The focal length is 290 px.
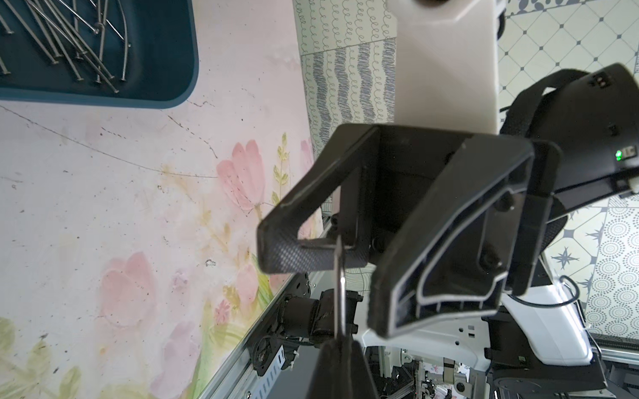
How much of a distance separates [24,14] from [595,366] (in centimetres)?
61.5

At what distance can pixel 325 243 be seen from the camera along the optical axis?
11.8 cm

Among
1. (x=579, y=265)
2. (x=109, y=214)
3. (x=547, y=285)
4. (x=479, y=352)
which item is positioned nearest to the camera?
(x=547, y=285)

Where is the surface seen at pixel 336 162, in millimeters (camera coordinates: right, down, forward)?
(7, -14, 112)

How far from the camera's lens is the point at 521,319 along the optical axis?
0.918 ft

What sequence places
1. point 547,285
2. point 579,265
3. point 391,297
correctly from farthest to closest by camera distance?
point 579,265
point 547,285
point 391,297

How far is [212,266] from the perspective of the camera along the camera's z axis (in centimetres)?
38.7

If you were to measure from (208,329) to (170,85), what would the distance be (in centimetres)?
27.7

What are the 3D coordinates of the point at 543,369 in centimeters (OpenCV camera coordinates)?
(27.7, 19.6, 33.5)

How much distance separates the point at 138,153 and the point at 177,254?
0.361ft

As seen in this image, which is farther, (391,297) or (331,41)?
(331,41)

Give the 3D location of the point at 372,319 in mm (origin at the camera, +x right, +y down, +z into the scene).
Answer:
(13, 27, 68)

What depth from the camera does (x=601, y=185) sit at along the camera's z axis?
0.157 meters

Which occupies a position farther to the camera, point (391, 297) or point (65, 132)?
point (65, 132)

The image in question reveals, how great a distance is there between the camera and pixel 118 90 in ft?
0.887

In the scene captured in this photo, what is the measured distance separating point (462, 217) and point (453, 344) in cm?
38.7

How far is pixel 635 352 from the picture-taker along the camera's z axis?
0.597 metres

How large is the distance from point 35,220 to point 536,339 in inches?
18.46

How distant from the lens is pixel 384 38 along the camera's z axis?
60.0cm

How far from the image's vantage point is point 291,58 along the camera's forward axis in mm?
575

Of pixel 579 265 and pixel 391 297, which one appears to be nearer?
pixel 391 297

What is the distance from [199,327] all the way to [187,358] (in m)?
0.033

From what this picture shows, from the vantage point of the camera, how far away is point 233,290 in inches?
16.70
